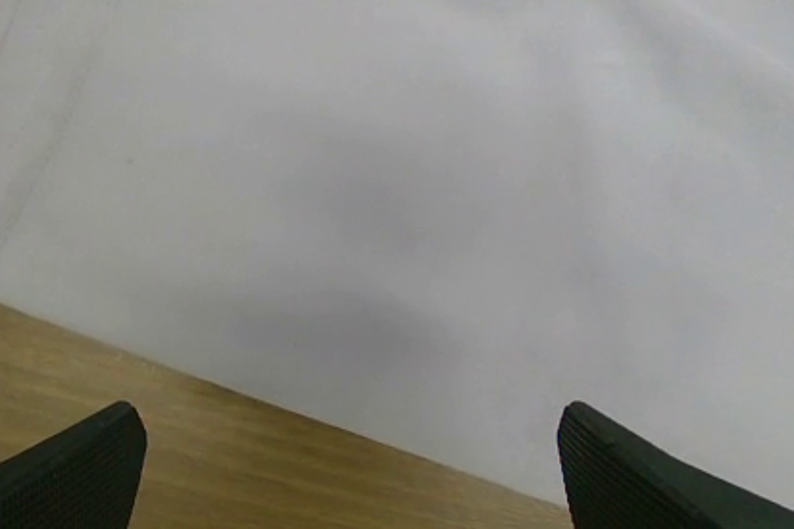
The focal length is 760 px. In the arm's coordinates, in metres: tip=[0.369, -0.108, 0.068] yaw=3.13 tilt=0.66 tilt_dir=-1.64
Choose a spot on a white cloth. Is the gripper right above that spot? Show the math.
White cloth: at (425, 152)
Spot straight below the gripper: (345, 354)
Gap right in the image ~ 0.020 m
Gap up in the image ~ 0.052 m
Image right, in the arm's axes = (cos(yaw), sin(yaw)) = (cos(3.13), sin(3.13)) = (-1.000, 0.012)
Image up, in the arm's axes = (-sin(yaw), cos(yaw)) = (-0.012, -1.000)
Move = gap right * image right + gap up * image up = 0.020 * (-1.000, 0.012) + 0.052 * (-0.012, -1.000) = (-0.021, -0.052) m
New position = tip + move = (0.369, -0.108) + (-0.021, -0.052) = (0.348, -0.160) m
Distance to move = sqrt((-0.021)**2 + (-0.052)**2) = 0.056 m
Lined up (within 0.02 m)? 0.056 >= 0.02, so no
